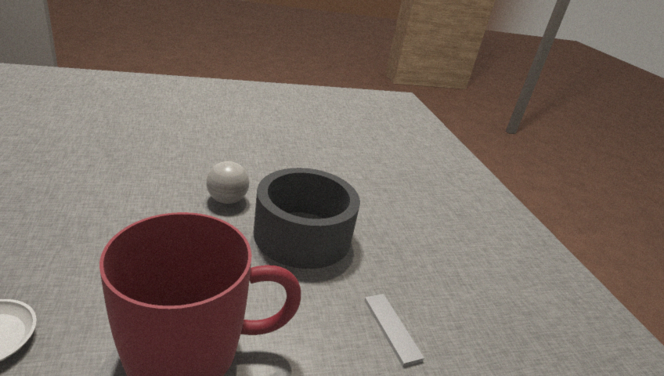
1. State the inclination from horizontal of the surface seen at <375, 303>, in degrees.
0
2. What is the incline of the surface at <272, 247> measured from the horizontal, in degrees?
90
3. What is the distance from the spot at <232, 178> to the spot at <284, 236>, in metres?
0.093
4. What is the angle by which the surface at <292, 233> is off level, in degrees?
90
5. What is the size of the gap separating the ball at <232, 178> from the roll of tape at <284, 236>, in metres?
0.023
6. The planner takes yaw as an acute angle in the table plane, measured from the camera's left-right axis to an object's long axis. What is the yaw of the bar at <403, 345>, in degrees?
68
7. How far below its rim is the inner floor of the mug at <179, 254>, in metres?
0.083
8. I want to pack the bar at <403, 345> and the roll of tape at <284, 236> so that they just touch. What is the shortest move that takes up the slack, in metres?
0.048
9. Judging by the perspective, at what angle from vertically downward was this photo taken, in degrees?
59
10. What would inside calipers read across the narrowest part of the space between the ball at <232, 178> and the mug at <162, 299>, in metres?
0.124
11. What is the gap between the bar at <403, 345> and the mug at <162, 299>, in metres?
0.080
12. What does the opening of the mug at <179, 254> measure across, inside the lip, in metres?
0.081
